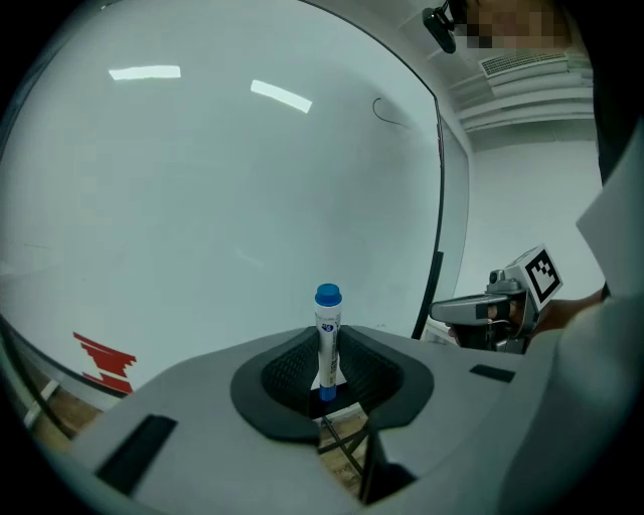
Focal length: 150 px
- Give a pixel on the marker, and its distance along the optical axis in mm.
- (327, 320), 102 mm
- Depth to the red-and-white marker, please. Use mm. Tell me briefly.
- There isn't a red-and-white marker in this view.
